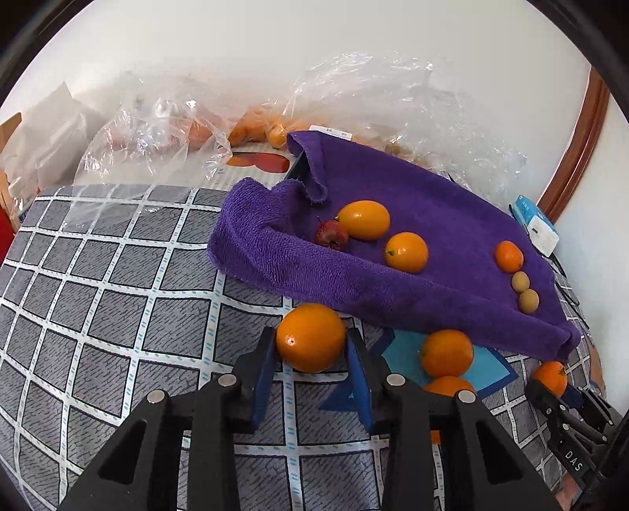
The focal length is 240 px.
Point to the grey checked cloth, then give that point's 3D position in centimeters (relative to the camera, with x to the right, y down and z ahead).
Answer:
(118,295), at (-11.9, 1.4, 11.3)

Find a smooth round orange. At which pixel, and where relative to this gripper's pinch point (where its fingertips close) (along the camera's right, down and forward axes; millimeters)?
(311, 337), offset (0, -6, -27)

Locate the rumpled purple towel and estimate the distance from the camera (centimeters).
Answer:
(433, 220), 24.2 centimeters

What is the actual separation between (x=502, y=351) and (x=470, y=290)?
64 millimetres

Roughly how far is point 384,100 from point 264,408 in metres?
0.391

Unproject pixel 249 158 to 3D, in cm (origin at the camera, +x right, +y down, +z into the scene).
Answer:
(-7.2, -13.4, 25.5)

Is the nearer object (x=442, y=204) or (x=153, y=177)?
(x=153, y=177)

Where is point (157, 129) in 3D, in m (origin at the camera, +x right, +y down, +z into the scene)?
(-0.159, -0.148, 0.180)

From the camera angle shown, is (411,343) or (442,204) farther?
(442,204)

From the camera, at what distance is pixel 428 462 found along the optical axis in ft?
0.133

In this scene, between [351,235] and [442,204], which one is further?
[442,204]

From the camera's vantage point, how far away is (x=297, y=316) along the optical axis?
0.110 m

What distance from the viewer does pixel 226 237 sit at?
0.134 metres

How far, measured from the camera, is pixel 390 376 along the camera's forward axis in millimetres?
77

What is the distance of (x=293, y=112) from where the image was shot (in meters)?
0.273

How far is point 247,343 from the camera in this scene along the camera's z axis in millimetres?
119

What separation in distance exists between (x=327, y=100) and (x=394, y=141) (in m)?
0.117

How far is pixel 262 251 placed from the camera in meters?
0.124

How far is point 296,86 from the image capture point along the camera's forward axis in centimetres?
26.2

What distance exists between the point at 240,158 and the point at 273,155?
0.043 m
